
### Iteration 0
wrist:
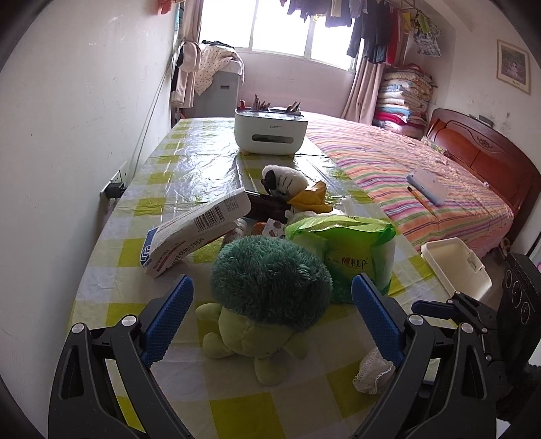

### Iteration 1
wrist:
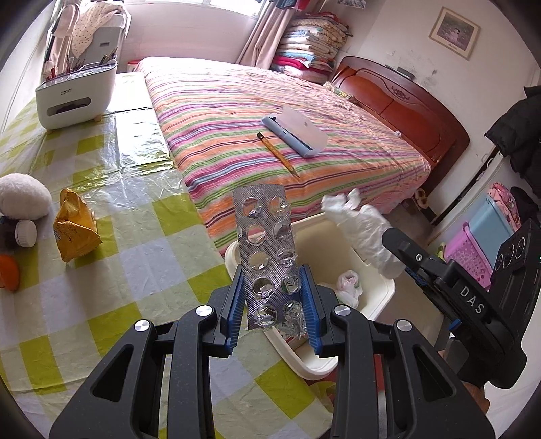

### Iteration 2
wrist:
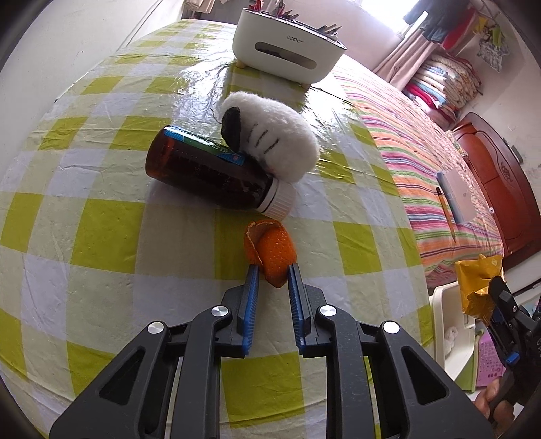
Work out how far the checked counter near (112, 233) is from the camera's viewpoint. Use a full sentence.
The scene depth at the checked counter near (112, 233) is 12.0 cm.
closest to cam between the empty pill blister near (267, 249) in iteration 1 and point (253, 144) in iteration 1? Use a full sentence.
From the camera's viewpoint, the closer of the empty pill blister near (267, 249) in iteration 1 and point (253, 144) in iteration 1 is the empty pill blister near (267, 249) in iteration 1.
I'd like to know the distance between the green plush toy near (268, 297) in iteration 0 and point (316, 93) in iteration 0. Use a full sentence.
A string stretched from the green plush toy near (268, 297) in iteration 0 to point (316, 93) in iteration 0 would measure 302.4 cm.
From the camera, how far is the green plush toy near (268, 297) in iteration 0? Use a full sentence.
Looking through the camera, the green plush toy near (268, 297) in iteration 0 is about 12.6 cm away.
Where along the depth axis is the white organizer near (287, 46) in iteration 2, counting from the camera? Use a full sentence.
The white organizer near (287, 46) in iteration 2 lies at roughly 25.8 cm from the camera.
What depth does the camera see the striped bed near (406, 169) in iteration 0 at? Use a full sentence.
The z-distance from the camera to the striped bed near (406, 169) in iteration 0 is 69.5 cm.
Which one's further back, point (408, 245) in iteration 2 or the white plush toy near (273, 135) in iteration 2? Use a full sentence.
Comparing how far point (408, 245) in iteration 2 and the white plush toy near (273, 135) in iteration 2 are from the camera, the farther is point (408, 245) in iteration 2.
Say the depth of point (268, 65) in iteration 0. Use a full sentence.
Measured from the camera, point (268, 65) in iteration 0 is 210.4 cm away.
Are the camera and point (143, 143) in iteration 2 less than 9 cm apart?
no
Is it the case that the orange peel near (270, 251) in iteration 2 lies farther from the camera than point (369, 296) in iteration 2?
no
